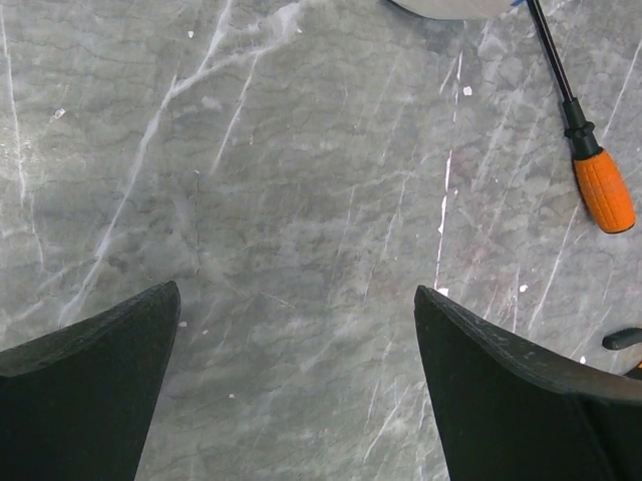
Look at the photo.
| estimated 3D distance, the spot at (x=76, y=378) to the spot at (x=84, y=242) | 102 millimetres. |
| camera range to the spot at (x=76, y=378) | 84 millimetres. |
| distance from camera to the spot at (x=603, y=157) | 304 millimetres. |
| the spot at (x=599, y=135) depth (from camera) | 334 millimetres. |
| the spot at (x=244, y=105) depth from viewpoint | 197 millimetres. |
